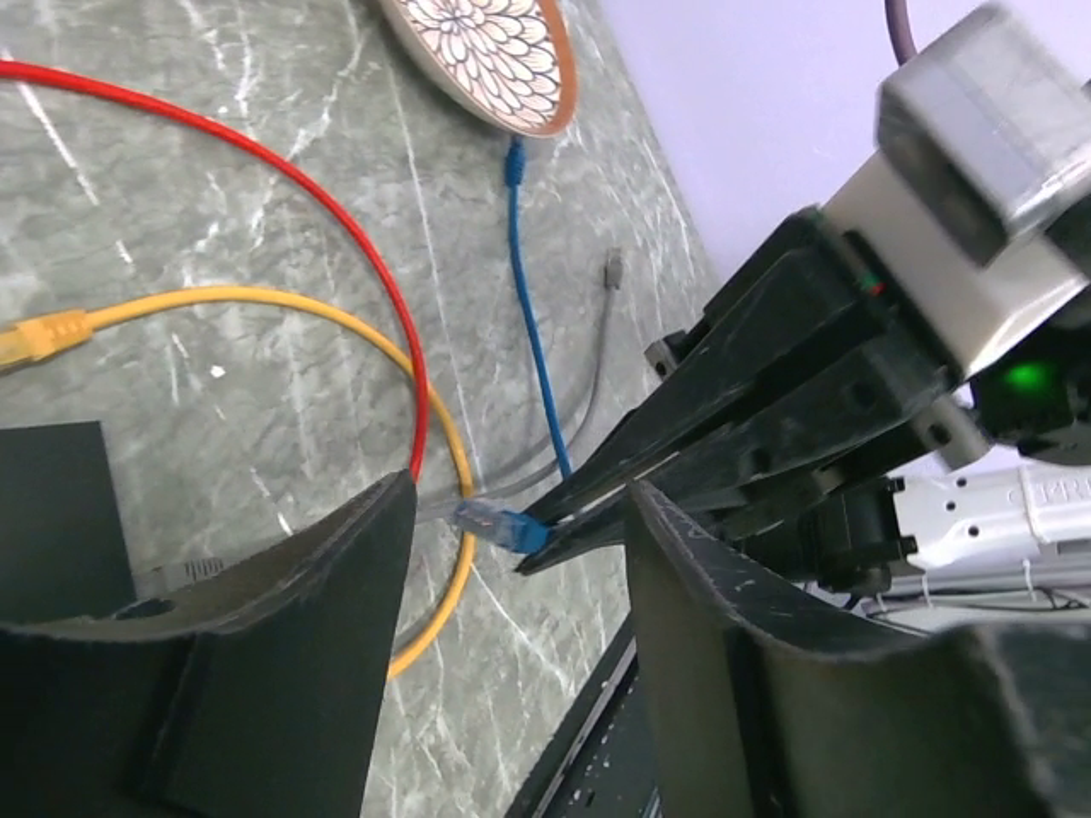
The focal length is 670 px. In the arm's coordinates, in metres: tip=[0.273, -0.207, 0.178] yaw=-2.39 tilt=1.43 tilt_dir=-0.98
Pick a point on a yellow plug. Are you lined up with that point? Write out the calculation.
Yellow plug: pixel (36, 339)
Spot straight below the gripper: (196, 591)
Error right in the picture ≈ -0.077 m
Error up in the picture ≈ 0.067 m
Picture right, in the arm's axes = (cos(yaw), sin(yaw)) = (cos(-2.39), sin(-2.39)) = (-0.731, -0.683)
Picture up, in the arm's axes = (-sin(yaw), cos(yaw)) = (0.683, -0.731)
Move = error right * picture right + error up * picture up = -0.077 * (-0.731, -0.683) + 0.067 * (0.683, -0.731) = (0.102, 0.004) m
New position = tip + move = (0.273, -0.207) + (0.102, 0.004) = (0.375, -0.203) m
Length of the move = sqrt(0.102^2 + 0.004^2) = 0.102 m
Lined up (within 0.02 m)? 0.102 >= 0.02, so no
